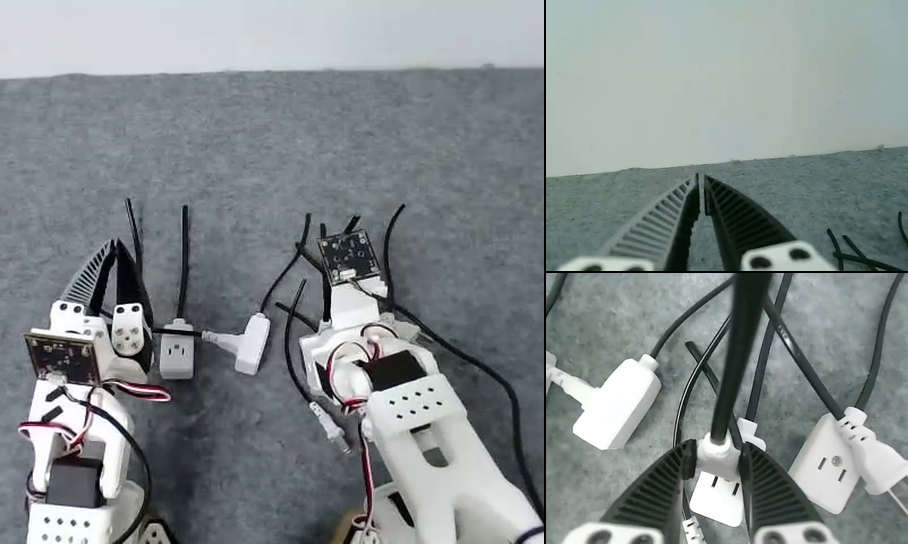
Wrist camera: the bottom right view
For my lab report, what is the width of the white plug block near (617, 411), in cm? I'd put it at 2.9cm.
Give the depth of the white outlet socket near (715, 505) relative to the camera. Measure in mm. It's roughly 139mm from the lens.
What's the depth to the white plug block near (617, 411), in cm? The depth is 13.3cm.
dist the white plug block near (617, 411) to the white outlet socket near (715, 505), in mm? approx 72mm
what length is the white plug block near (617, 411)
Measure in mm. It measures roughly 58mm.
